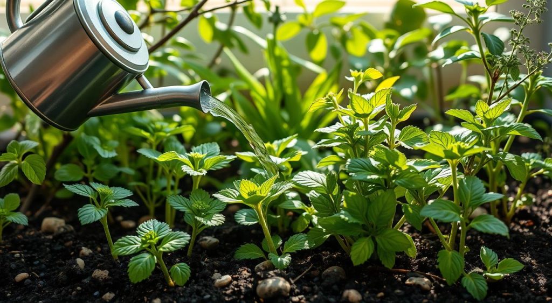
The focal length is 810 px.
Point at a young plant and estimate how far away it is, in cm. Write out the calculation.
Location: (260, 207)
Edges: (246, 180), (284, 267)
Size in pixels = √((284 - 246)² + (267 - 180)²) = 95 px
Physical size ≈ 9.0 cm
Depth = focal length × physical size / size in pixels = 810 × 9.0 / 95 = 76.7 cm
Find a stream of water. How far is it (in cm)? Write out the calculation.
Location: (243, 128)
Edges: (206, 93), (277, 171)
Size in pixels = √((277 - 206)² + (171 - 93)²) = 105 px
Physical size ≈ 10.9 cm
Depth = focal length × physical size / size in pixels = 810 × 10.9 / 105 = 84.1 cm
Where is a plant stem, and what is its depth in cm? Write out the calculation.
Location: (456, 203)
Edges: (453, 248), (454, 161)
Size in pixels = √((454 - 453)² + (248 - 161)²) = 87 px
Physical size ≈ 7.8 cm
Depth = focal length × physical size / size in pixels = 810 × 7.8 / 87 = 72.6 cm
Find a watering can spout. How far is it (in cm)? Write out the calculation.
Location: (154, 99)
Edges: (88, 112), (209, 91)
Size in pixels = √((209 - 88)² + (112 - 91)²) = 123 px
Physical size ≈ 11.7 cm
Depth = focal length × physical size / size in pixels = 810 × 11.7 / 123 = 77.0 cm
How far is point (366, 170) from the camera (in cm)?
71.2
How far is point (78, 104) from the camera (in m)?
0.763
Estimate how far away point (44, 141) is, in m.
1.041
